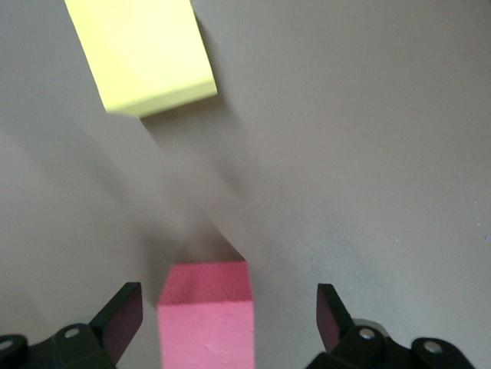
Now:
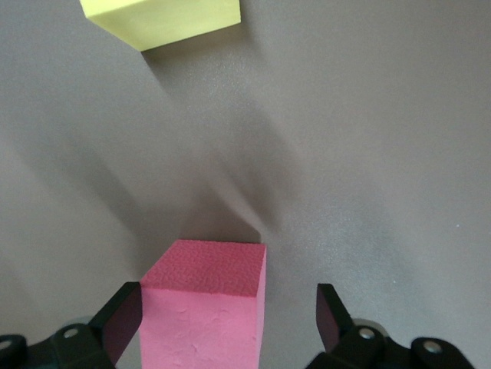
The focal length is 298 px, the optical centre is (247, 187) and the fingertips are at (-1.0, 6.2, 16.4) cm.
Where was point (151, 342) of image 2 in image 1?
[170, 348]
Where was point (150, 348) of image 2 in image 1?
[170, 353]
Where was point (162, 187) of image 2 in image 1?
[159, 223]
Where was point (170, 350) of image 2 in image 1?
[187, 353]
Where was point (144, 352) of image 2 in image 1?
[164, 357]
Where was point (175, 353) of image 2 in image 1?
[191, 354]
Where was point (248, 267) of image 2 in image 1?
[240, 280]
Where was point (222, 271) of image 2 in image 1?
[221, 285]
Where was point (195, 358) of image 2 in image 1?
[207, 356]
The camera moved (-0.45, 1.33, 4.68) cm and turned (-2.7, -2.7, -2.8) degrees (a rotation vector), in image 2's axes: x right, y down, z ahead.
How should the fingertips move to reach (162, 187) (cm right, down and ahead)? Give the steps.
Same point in image 1: (159, 223)
Lens distortion: small, but the point shifts too little to triangulate reliably
Estimated depth ≈ 19.3 cm
Right of the camera = (x - centre x) × depth / focal length = (162 - 247) × 19.3 / 298 = -5.5 cm
Down from the camera = (y - centre y) × depth / focal length = (187 - 187) × 19.3 / 298 = 0.0 cm
From the fingertips = (right, down, depth) - fingertips = (-5.5, 0.0, 19.3) - (-1.0, 6.2, 16.4) = (-4.5, -6.2, 2.9) cm
Between the fingers? no
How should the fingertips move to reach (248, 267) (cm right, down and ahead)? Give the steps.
Same point in image 1: (240, 280)
Lens distortion: small
With the camera's turn undone = (240, 280) rotated by (2.7, 2.7, 2.8) degrees = (250, 265)
Parallax in x = 250 - 248 = 2 px, too small to triangulate
Estimated depth ≈ 16.6 cm
Right of the camera = (x - centre x) × depth / focal length = (248 - 247) × 16.6 / 298 = 0.1 cm
Down from the camera = (y - centre y) × depth / focal length = (267 - 187) × 16.6 / 298 = 4.5 cm
From the fingertips = (right, down, depth) - fingertips = (0.1, 4.5, 16.6) - (-1.0, 6.2, 16.4) = (1.1, -1.7, 0.2) cm
Between the fingers? maybe
